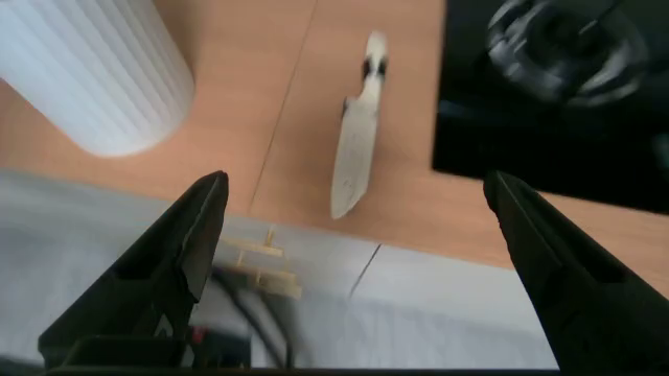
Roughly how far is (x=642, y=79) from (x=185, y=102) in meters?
0.62

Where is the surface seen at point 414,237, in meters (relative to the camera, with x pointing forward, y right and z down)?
(0.372, 0.087, 0.056)

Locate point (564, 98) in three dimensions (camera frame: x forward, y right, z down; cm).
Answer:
(45.9, 31.2, -11.9)

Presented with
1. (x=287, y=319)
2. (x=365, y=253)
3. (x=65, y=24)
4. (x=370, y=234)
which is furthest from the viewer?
(x=287, y=319)

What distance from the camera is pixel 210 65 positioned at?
1.489 feet

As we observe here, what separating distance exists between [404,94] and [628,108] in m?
0.31

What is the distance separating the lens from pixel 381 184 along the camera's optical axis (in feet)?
1.29

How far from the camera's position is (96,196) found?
0.42 m

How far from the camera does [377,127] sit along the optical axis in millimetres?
427

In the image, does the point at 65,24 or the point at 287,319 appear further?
the point at 287,319

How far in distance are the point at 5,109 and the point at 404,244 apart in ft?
1.64

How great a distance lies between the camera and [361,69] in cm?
46.6

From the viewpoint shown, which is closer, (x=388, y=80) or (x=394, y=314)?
(x=388, y=80)

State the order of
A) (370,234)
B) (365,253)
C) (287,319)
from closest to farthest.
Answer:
(370,234) < (365,253) < (287,319)

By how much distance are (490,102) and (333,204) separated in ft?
0.84

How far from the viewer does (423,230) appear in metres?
0.38

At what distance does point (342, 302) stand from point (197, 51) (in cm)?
85.8

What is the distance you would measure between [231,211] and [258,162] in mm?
66

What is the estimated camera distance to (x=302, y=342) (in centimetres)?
105.7

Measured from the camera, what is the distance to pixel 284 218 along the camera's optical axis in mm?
371

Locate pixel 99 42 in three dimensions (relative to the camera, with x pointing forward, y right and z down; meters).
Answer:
(0.279, -0.194, -0.119)

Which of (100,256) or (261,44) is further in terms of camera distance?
(100,256)

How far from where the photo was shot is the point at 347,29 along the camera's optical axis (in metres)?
0.50
